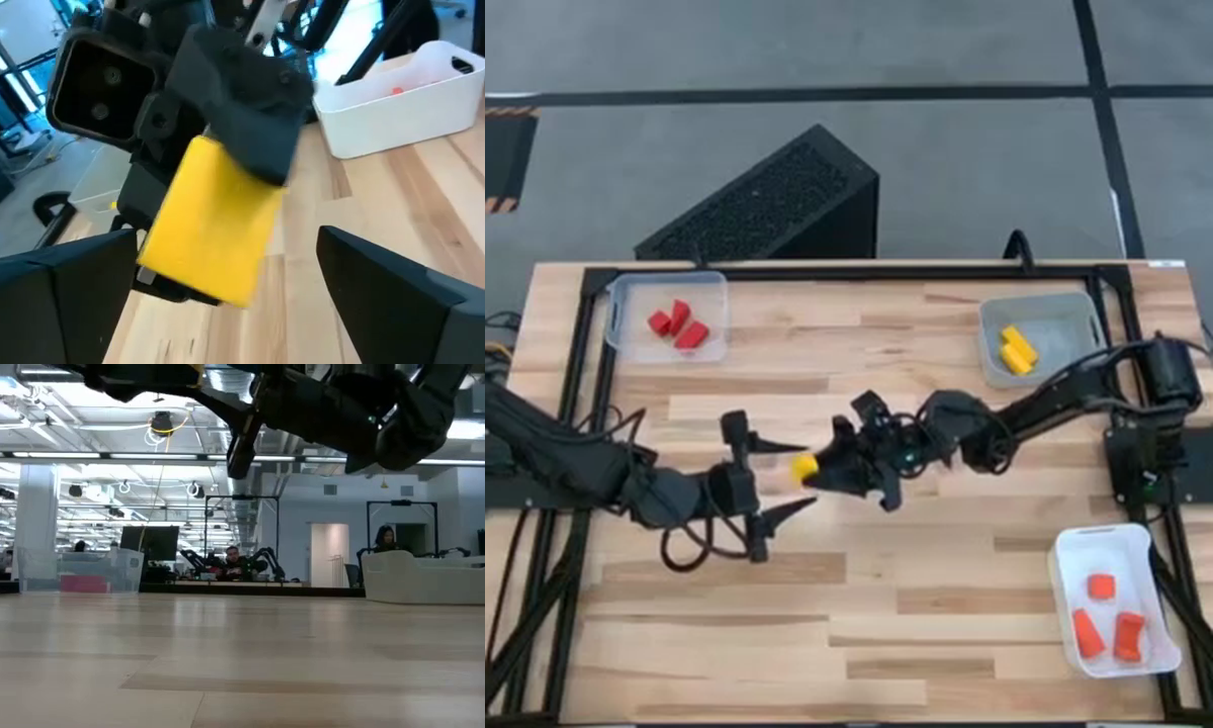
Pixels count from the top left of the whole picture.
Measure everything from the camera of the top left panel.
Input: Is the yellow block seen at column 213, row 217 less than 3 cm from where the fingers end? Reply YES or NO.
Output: YES
